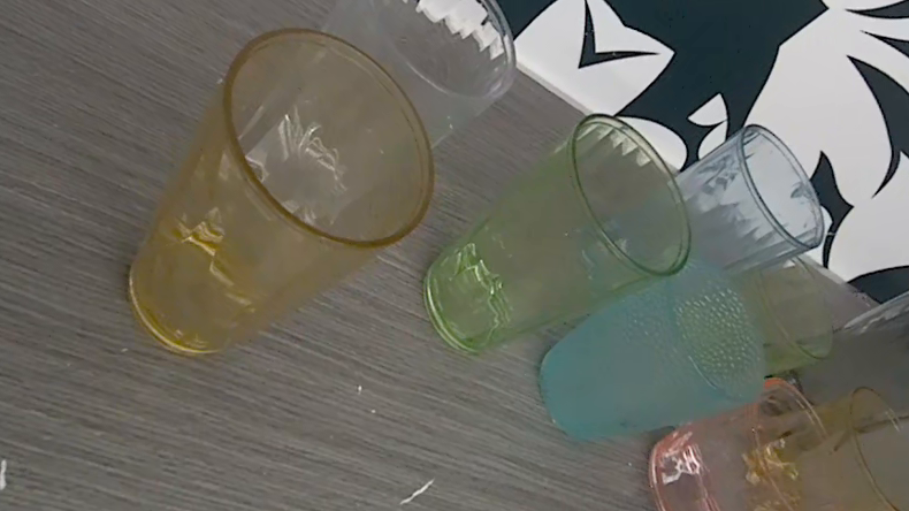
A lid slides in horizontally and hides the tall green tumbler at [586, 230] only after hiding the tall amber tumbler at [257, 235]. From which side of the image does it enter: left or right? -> left
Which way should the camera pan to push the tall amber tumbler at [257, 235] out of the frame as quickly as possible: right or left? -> right
